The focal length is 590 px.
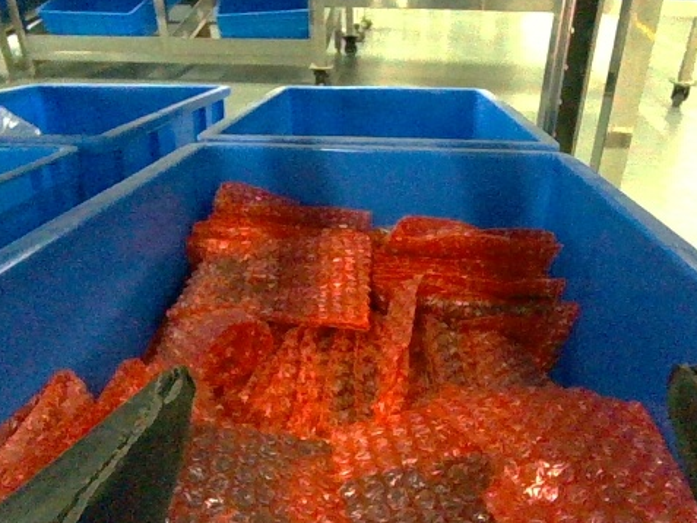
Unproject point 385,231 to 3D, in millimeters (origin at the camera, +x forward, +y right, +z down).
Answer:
(500, 31, -25)

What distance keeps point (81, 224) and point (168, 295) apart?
12.3 cm

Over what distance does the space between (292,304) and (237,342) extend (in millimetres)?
67

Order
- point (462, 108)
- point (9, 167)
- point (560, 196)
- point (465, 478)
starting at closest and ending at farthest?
point (465, 478)
point (560, 196)
point (9, 167)
point (462, 108)

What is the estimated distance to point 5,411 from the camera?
10.68 inches

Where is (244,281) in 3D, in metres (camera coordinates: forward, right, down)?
(0.432, -0.076, 0.014)

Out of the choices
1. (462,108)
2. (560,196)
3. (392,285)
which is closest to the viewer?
(392,285)

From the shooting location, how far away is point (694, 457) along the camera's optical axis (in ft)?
0.301

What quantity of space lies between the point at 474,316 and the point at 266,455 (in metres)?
0.217

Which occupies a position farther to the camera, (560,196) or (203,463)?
(560,196)

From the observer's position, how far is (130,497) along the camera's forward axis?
0.081 m

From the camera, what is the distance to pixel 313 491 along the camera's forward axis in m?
0.250

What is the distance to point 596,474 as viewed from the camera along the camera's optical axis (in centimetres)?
23.5

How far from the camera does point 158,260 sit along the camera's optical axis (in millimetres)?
435

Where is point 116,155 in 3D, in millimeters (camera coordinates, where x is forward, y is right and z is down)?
(602, -234, -107)

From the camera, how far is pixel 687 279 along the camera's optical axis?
0.273m

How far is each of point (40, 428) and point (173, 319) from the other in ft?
0.514

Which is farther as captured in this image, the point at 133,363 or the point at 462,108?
the point at 462,108

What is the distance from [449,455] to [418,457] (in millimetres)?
14

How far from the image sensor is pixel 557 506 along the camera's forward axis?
0.226 meters

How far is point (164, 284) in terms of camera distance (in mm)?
445

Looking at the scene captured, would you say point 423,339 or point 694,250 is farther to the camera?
point 423,339
